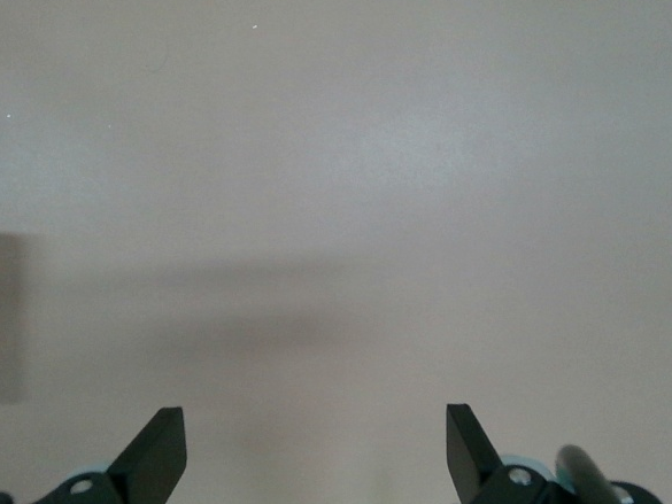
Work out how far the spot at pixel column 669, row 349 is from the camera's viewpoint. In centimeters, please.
62.4 cm

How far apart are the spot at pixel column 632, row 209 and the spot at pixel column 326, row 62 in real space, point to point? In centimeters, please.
46.6 cm

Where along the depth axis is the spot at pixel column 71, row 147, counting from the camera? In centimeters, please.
61.7 cm

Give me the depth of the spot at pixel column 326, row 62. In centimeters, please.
59.3 cm

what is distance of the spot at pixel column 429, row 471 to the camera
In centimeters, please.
65.6 cm

